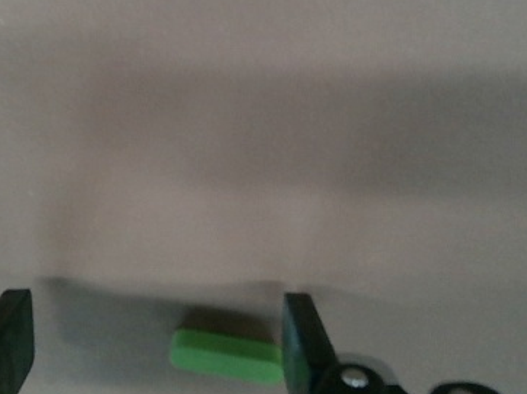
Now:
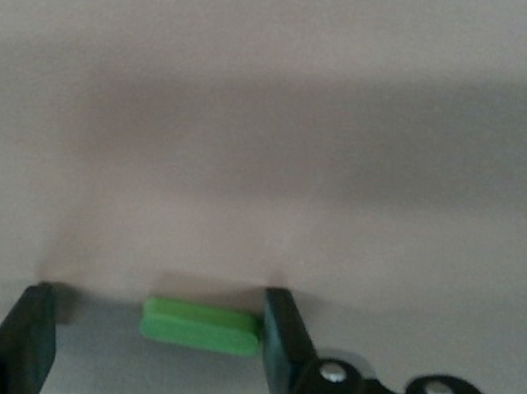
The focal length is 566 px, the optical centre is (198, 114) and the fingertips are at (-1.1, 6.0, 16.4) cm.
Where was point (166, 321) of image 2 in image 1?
[193, 353]
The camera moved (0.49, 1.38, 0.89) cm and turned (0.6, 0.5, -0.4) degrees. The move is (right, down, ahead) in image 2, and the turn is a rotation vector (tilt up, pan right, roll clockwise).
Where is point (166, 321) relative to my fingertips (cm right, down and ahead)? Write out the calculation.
In image 1: (193, 353)
Lens distortion: small
Corrected for the turn = (193, 353) rotated by (-0.6, -0.5, 0.4) degrees = (186, 360)
Parallax in y = 360 - 321 = 39 px
Pixels from centre = 360 - 114 = 246 px
Depth = (focal length * move down - pixels from centre * move ahead) / parallax = (566 * 1.38 - 246 * 0.89) / 39 = (781.08 - 218.94) / 39 = 562.14 / 39 = 14.4 cm
Right of the camera = (x - centre x) * depth / focal length = (166 - 198) * 14.4 / 566 = -0.8 cm
Down from the camera = (y - centre y) * depth / focal length = (321 - 114) * 14.4 / 566 = 5.3 cm
Offset = (right, down, depth) - fingertips = (-0.8, 5.3, 14.4) - (-1.1, 6.0, 16.4) = (0.3, -0.7, -2.0) cm
Between the fingers? yes
